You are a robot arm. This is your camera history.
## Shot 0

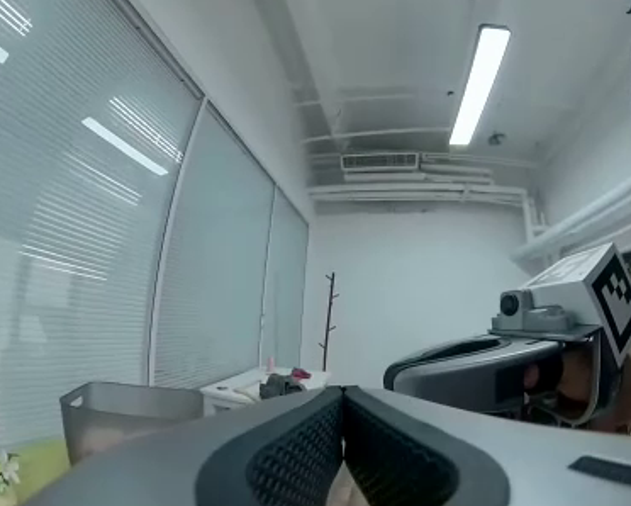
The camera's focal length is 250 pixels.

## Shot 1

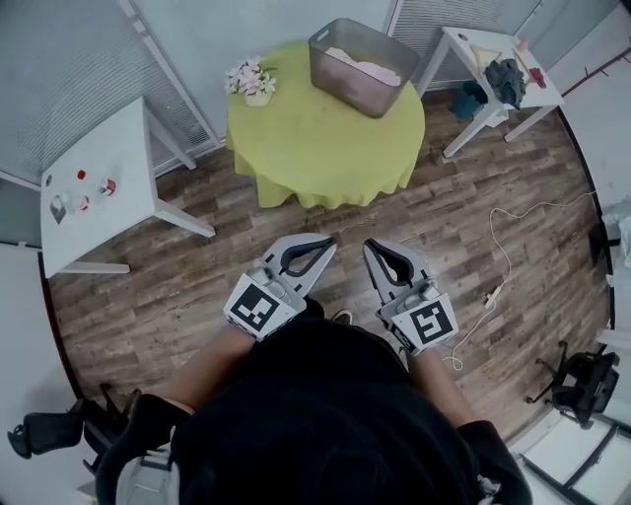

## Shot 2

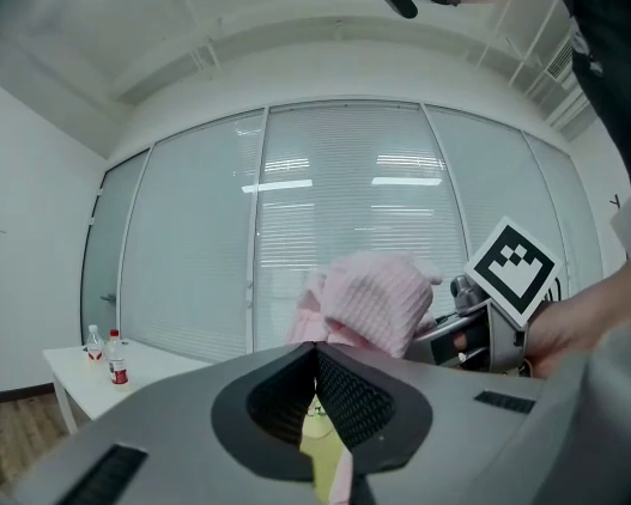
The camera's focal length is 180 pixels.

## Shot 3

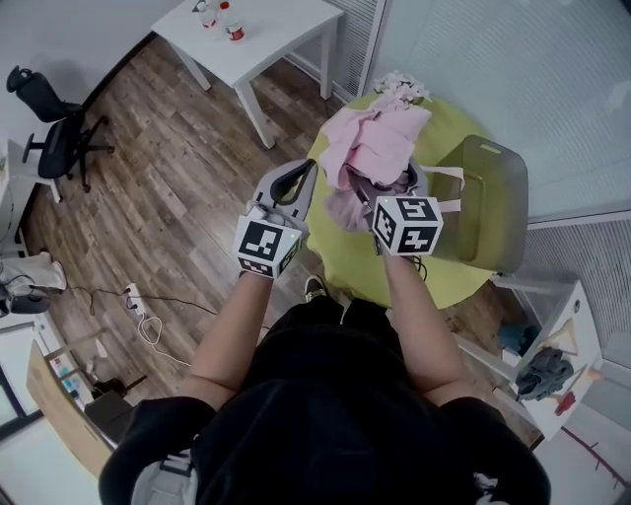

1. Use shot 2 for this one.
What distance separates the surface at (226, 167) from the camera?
1.01 meters.
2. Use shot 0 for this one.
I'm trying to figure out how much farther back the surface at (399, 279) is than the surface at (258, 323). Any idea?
1.06 meters.
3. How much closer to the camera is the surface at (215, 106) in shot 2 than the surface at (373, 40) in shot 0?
0.73 meters.
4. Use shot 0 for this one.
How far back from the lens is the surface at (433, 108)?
2.49 meters.
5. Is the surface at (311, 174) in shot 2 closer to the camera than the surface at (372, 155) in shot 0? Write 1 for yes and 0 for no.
1
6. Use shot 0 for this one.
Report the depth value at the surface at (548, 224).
2.46 meters.
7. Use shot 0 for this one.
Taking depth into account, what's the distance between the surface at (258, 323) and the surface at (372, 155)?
2.17 meters.
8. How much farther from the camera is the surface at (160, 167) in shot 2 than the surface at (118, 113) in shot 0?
0.22 meters.
